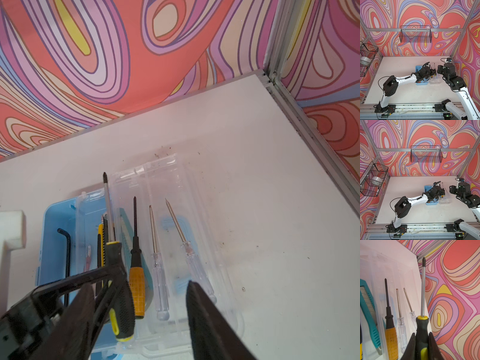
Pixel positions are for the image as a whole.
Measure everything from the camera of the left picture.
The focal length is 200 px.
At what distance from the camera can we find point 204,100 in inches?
22.74

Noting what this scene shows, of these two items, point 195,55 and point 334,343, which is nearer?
point 334,343

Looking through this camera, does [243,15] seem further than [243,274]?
Yes

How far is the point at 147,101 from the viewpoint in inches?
23.75

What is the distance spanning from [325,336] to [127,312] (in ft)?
1.00

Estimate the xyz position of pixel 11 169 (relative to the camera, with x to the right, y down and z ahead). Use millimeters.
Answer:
(-538, -31, 550)

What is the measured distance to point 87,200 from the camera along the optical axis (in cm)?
38.5

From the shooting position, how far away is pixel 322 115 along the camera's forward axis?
52.7cm

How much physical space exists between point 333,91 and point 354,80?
0.05m

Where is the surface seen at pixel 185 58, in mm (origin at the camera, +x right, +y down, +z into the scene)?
(10, -296, 541)

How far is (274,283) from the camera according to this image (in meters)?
0.37

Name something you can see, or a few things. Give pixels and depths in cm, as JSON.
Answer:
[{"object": "small light-blue plastic tool box", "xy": [53, 224], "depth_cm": 39.6}]

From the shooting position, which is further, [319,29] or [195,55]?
[195,55]

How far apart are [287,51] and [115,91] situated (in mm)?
449

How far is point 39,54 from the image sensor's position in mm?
420

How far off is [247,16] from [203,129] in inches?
10.00

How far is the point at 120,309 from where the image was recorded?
182 millimetres

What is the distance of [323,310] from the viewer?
350 millimetres
